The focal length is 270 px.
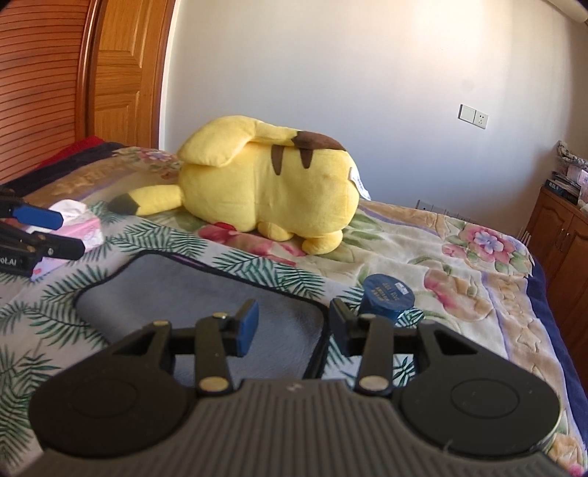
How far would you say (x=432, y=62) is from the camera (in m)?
1.049

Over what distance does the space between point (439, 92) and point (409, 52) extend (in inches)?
10.36

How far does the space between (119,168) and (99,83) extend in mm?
907

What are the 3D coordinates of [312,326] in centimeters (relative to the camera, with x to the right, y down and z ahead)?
(2.0, 10.2, 31.5)

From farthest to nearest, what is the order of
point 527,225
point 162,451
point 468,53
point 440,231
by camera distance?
point 527,225
point 468,53
point 440,231
point 162,451

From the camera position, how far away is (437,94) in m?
1.119

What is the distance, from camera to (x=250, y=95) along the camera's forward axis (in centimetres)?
141.7

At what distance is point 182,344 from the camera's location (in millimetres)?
83

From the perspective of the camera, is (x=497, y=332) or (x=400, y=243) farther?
(x=400, y=243)

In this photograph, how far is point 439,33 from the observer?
0.954 m

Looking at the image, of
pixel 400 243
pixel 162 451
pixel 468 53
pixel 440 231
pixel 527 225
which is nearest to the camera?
pixel 162 451

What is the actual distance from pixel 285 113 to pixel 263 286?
1299mm

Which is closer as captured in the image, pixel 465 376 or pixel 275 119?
pixel 465 376

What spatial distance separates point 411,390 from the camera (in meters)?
0.051

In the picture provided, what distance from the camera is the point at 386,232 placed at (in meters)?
0.637

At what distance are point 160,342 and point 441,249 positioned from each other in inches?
26.32

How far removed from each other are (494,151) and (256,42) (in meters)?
1.470

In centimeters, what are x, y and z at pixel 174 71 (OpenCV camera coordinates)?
(-82.1, -115.4, 144.8)

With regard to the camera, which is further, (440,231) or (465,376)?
(440,231)

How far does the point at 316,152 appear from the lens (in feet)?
1.619

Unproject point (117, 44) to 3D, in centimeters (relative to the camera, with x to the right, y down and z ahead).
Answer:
(-100.5, -111.0, 97.0)

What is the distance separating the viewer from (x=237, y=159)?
0.498m

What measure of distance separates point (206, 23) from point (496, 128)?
1.829 meters
